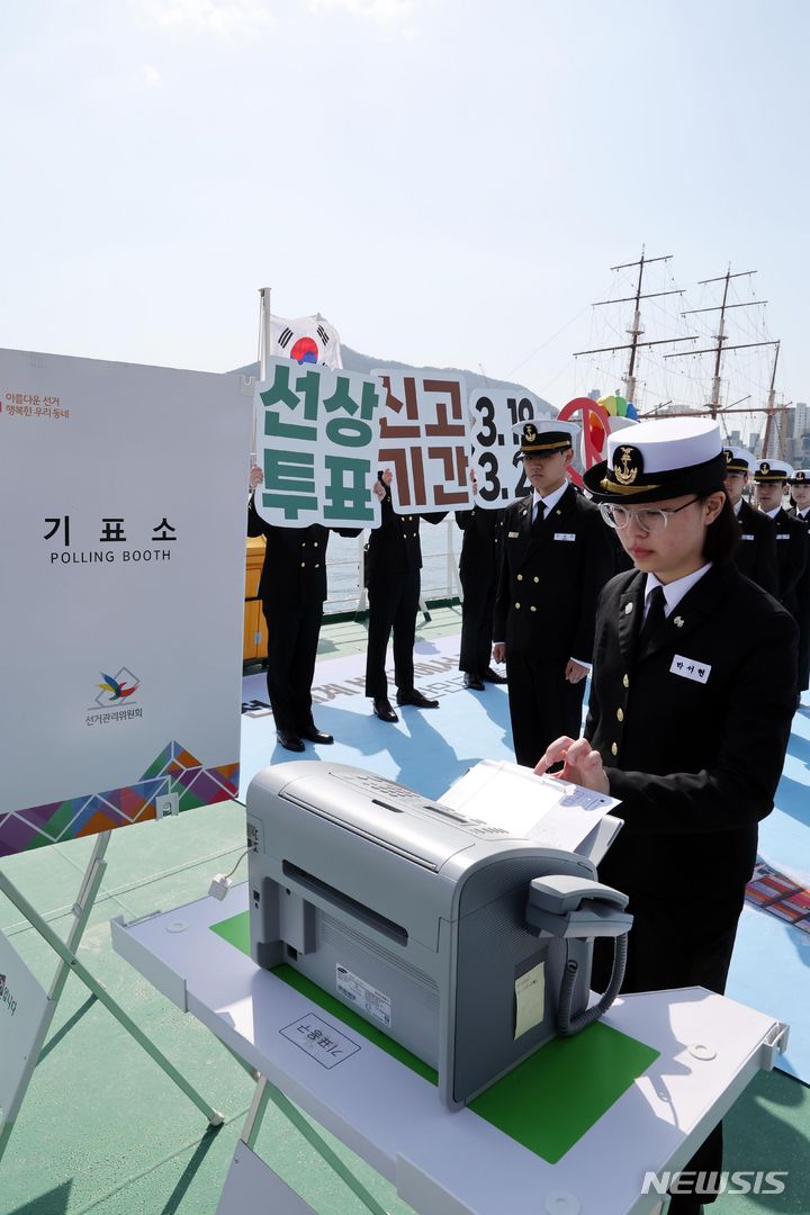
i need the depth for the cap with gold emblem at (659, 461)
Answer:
161 cm
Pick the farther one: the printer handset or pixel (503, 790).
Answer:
Pixel (503, 790)
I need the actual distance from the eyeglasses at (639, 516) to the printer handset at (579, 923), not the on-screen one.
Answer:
76 cm
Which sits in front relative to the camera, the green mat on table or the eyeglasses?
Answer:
The green mat on table
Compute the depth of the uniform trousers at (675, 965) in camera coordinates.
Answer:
175 cm
